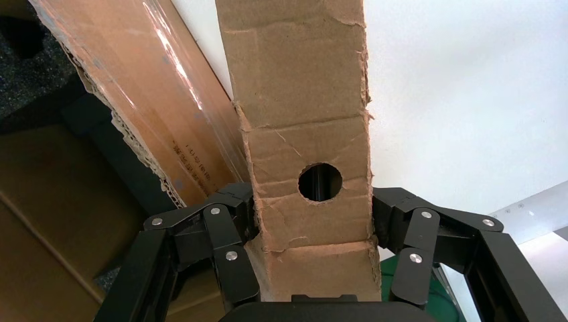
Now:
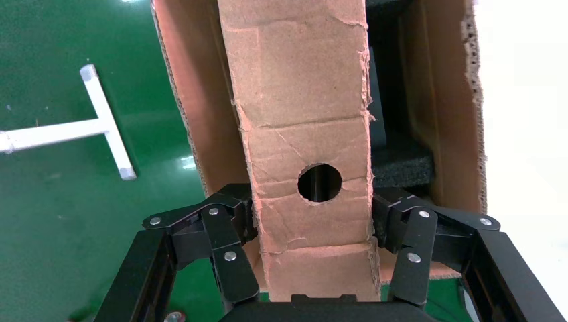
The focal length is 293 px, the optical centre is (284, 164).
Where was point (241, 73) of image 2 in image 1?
moved
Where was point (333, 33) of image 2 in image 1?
moved
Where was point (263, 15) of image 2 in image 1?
moved
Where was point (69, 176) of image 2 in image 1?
out of view
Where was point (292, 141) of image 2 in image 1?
moved
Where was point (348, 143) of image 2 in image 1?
moved
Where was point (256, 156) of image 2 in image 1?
moved
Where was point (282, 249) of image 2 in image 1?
moved
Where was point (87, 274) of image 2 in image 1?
out of view
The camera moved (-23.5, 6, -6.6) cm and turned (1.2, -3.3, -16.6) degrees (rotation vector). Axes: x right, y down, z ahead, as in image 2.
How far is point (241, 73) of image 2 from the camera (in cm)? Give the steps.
Match in image 1: it moved, so can't triangulate
Depth by eye ≈ 11.4 cm
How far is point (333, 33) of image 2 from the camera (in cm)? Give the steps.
Match in image 1: it moved, so can't triangulate
Depth by eye ≈ 10.9 cm
